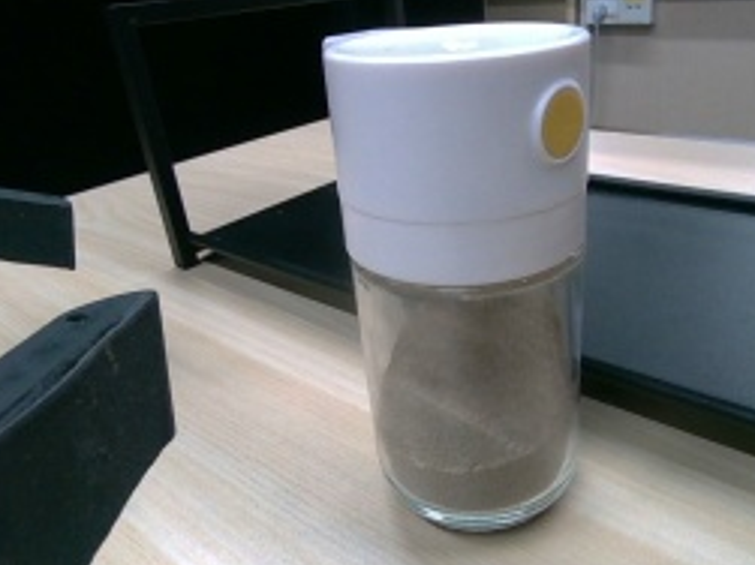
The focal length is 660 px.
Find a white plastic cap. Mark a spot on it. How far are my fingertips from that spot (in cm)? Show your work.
Where the fingertips would meet: pixel (472, 305), depth ≈ 11.2 cm
White plastic cap: pixel (458, 100), depth ≈ 12.5 cm
Forward = object depth − fingertip depth = 12.5 − 11.2 = 1.3 cm
Right of the fingertips ≈ -0.1 cm
Down from the fingertips ≈ -3.8 cm
Straight-line distance = √(forward² + right² + down²) = √(1.3² + (-0.1)² + (-3.8)²) = 4.0 cm
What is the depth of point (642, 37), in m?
1.61
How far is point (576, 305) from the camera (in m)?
0.16
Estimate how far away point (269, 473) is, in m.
0.21
